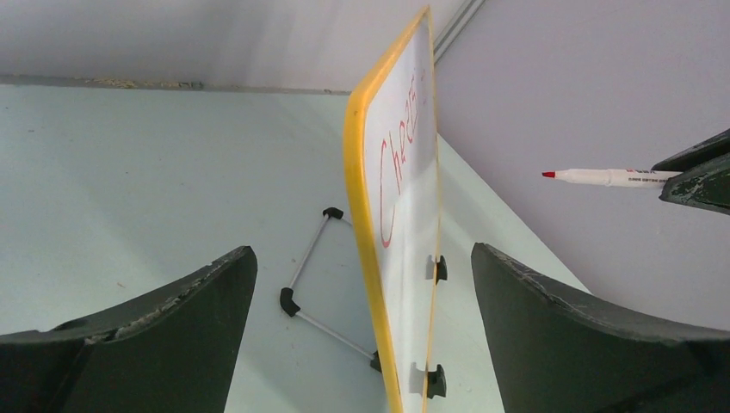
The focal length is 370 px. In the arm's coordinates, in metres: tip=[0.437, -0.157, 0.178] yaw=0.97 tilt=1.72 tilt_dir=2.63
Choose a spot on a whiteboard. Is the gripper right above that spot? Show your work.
Whiteboard: at (376, 142)
Spot straight below the gripper: (363, 254)
Gap right in the picture ≈ -0.018 m (measured parallel to the ground, though from here the point appears right of the landing spot)
Gap up in the picture ≈ 0.017 m
Picture right, in the arm's axes = (cos(yaw), sin(yaw)) = (cos(0.97), sin(0.97)) = (0.565, 0.825)
Picture up, in the arm's axes = (-sin(yaw), cos(yaw)) = (-0.825, 0.565)
Move = gap right × picture right + gap up × picture up = -0.018 × (0.565, 0.825) + 0.017 × (-0.825, 0.565) = (-0.024, -0.005) m
Goal = tip + move = (0.437, -0.157) + (-0.024, -0.005) = (0.413, -0.162) m
Distance to move = √((-0.024)² + (-0.005)²) = 0.025 m
Lined up (within 0.02 m)? 0.025 ≥ 0.02, so no
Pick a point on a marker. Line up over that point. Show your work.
Marker: at (632, 178)
Spot straight below the gripper: (363, 254)
Gap right in the picture ≈ 0.130 m
Gap up in the picture ≈ 0.063 m
Picture right, in the arm's axes = (cos(yaw), sin(yaw)) = (cos(0.97), sin(0.97)) = (0.565, 0.825)
Picture up, in the arm's axes = (-sin(yaw), cos(yaw)) = (-0.825, 0.565)
Move = gap right × picture right + gap up × picture up = 0.130 × (0.565, 0.825) + 0.063 × (-0.825, 0.565) = (0.021, 0.143) m
Goal = tip + move = (0.437, -0.157) + (0.021, 0.143) = (0.458, -0.014) m
Distance to move = √(0.021² + 0.143²) = 0.145 m
Already lined up (within 0.02 m)? 0.145 ≥ 0.02, so no
